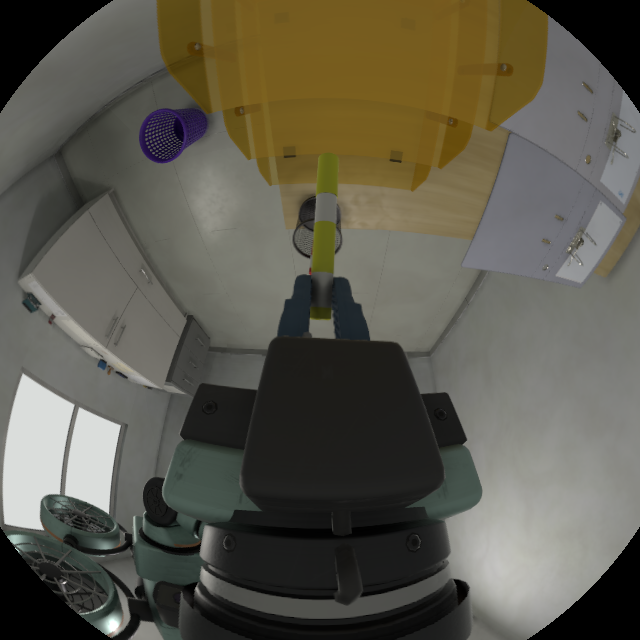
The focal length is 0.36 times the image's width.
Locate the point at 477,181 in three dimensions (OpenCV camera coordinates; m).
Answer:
(0.302, -0.265, 0.310)

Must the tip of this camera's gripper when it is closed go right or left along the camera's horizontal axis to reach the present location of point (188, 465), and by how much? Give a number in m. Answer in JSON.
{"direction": "left", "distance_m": 0.032}

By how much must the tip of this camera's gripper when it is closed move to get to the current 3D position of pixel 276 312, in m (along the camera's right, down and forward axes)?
(-0.376, -0.040, 1.789)

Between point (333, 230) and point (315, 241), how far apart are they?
0.016 meters

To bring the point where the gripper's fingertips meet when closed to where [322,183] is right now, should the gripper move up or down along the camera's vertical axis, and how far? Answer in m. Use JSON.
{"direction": "up", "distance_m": 0.078}

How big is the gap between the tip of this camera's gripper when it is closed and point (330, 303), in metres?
0.016

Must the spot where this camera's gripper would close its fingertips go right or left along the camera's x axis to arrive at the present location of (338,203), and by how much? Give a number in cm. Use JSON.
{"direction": "right", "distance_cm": 3.4}

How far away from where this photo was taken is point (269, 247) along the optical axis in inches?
54.84

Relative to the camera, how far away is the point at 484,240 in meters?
0.414

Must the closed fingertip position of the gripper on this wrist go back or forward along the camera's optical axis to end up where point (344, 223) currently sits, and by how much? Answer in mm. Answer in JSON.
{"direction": "forward", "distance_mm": 264}

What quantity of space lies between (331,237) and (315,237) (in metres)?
0.012

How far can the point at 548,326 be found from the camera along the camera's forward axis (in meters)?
0.764

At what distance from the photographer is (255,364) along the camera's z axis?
244.3 cm

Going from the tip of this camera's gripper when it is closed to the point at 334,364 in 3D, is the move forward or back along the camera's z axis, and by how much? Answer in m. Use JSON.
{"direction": "back", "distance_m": 0.122}

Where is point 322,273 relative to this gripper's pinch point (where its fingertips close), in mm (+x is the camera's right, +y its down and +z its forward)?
(0, -7, -11)

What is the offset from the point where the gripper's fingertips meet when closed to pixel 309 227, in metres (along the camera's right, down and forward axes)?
(-0.023, -0.163, 0.273)

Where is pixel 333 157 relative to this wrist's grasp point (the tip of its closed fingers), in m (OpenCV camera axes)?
(0.009, -0.105, -0.015)

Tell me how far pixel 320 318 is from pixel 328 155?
0.428 feet

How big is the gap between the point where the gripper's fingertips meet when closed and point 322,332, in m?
2.021

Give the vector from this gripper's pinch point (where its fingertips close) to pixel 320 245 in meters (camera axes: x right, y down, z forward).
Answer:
(-0.001, -0.027, -0.012)
